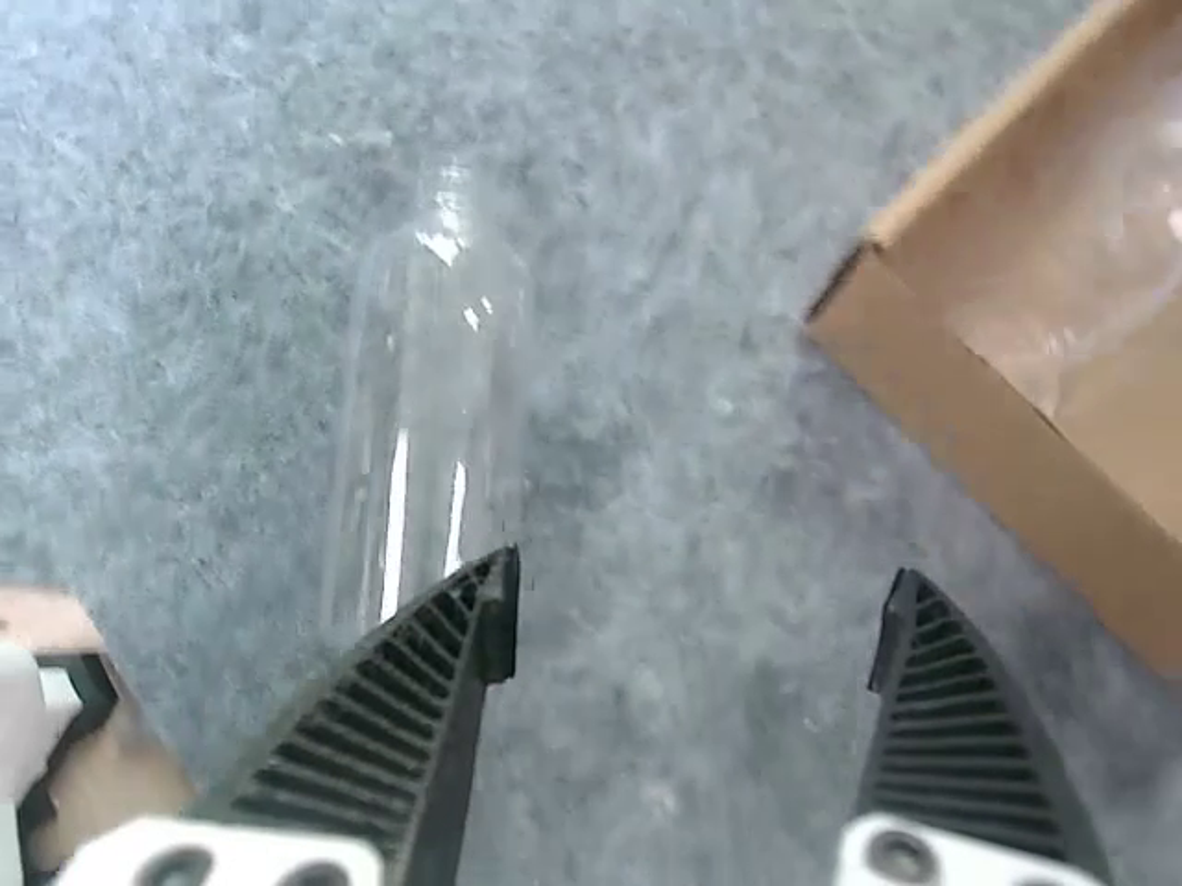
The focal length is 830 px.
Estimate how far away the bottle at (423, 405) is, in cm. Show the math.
Actual span ≈ 5.0 cm
Opposite edges: (345, 397), (523, 416)
Span in the image = √((523 − 345)² + (416 − 397)²) = 179 px
Distance = focal length × actual span / span in the image = 830 × 5.0 / 179 = 23.2 cm
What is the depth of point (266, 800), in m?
0.081
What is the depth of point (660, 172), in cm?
24.6
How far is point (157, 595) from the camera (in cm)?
21.9
